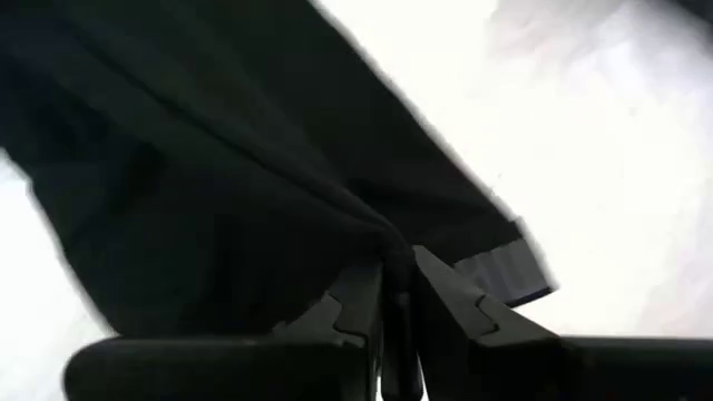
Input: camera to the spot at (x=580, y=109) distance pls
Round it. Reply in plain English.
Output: From where the picture was taken, the spot at (x=580, y=109) is about 23 centimetres away.
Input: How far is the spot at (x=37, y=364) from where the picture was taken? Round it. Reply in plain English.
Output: The range from the camera to the spot at (x=37, y=364) is 17 centimetres.
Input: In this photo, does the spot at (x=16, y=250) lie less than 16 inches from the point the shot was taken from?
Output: Yep
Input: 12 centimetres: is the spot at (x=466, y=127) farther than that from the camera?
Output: Yep
